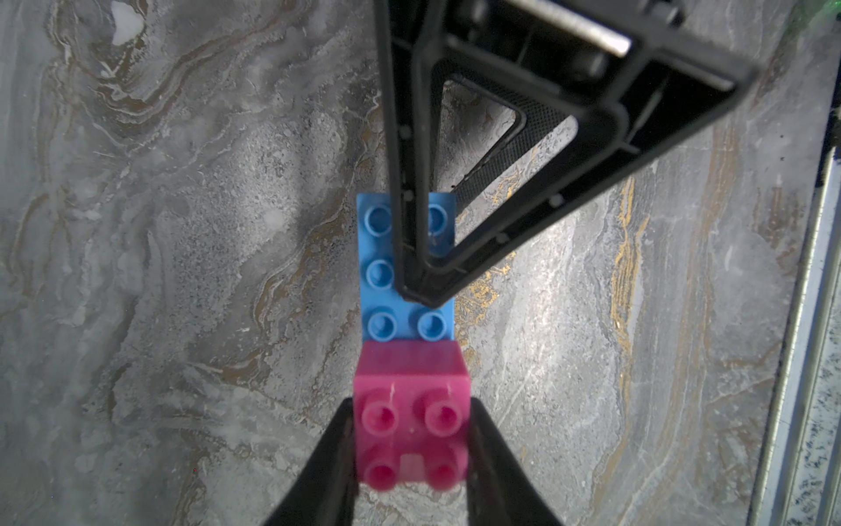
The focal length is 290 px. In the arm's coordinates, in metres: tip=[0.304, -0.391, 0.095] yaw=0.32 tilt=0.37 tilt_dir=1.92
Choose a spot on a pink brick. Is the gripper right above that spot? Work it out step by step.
Pink brick: pixel (412, 378)
Spot straight below the gripper: (414, 415)
Offset right in the image ≈ 0.001 m
Offset up in the image ≈ 0.021 m
Image right, in the arm's axes = (cos(yaw), sin(yaw)) = (cos(0.32), sin(0.32)) = (0.949, 0.315)
Image up, in the arm's axes = (-sin(yaw), cos(yaw)) = (-0.315, 0.949)
Move = offset right * image right + offset up * image up = 0.001 * (0.949, 0.315) + 0.021 * (-0.315, 0.949) = (-0.006, 0.020) m
Goal = tip + move = (0.304, -0.391) + (-0.006, 0.020) = (0.298, -0.371) m
Length of the move = sqrt((-0.006)^2 + 0.020^2) = 0.021 m
Lined up (within 0.02 m)? 0.021 >= 0.02, so no
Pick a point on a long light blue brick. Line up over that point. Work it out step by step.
Long light blue brick: pixel (382, 273)
Spot straight below the gripper: (414, 415)
Offset right in the image ≈ -0.010 m
Offset up in the image ≈ 0.044 m
Image right, in the arm's axes = (cos(yaw), sin(yaw)) = (cos(0.32), sin(0.32)) = (0.949, 0.315)
Image up, in the arm's axes = (-sin(yaw), cos(yaw)) = (-0.315, 0.949)
Move = offset right * image right + offset up * image up = -0.010 * (0.949, 0.315) + 0.044 * (-0.315, 0.949) = (-0.023, 0.039) m
Goal = tip + move = (0.304, -0.391) + (-0.023, 0.039) = (0.281, -0.352) m
Length of the move = sqrt((-0.023)^2 + 0.039^2) = 0.045 m
Already lined up (within 0.02 m)? 0.045 >= 0.02, so no
